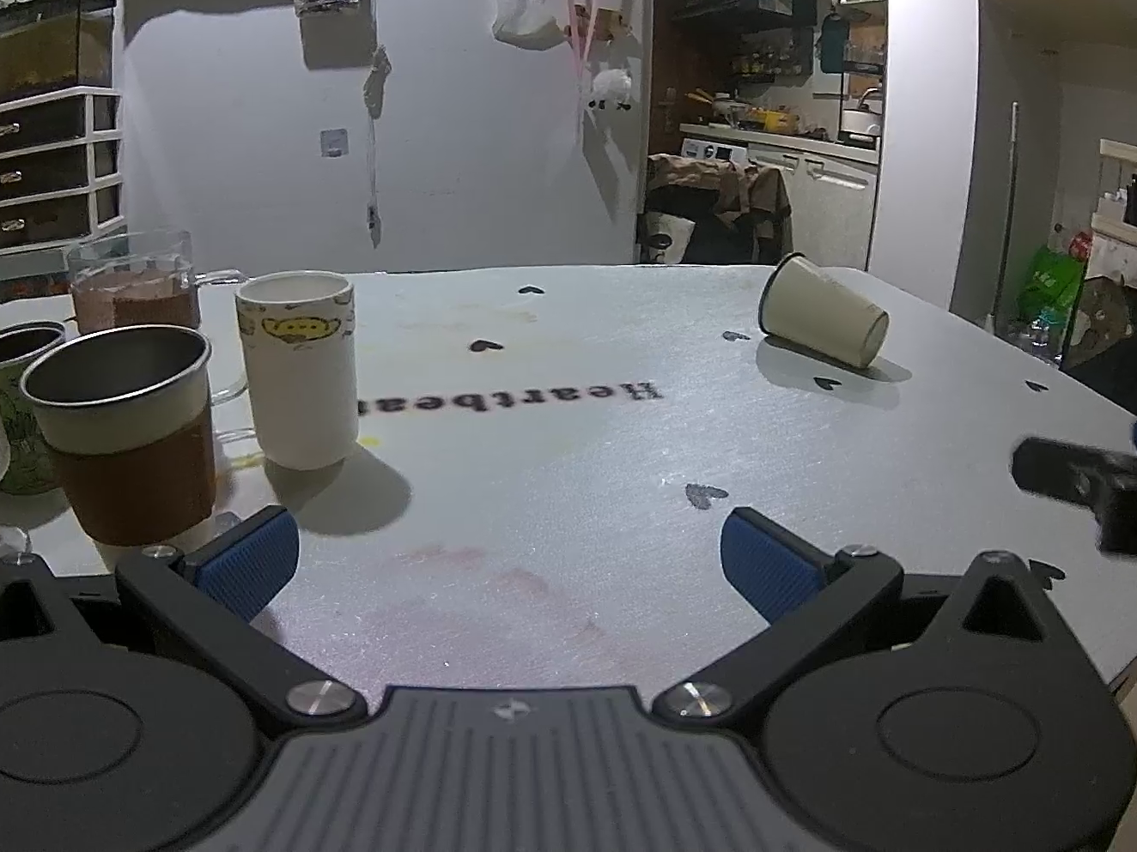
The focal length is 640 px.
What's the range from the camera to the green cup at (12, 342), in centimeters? I'd say 31.4 cm.
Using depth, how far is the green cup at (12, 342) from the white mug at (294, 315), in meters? Looks like 0.207 m.
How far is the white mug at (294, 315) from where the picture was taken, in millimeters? Depth: 305 mm.
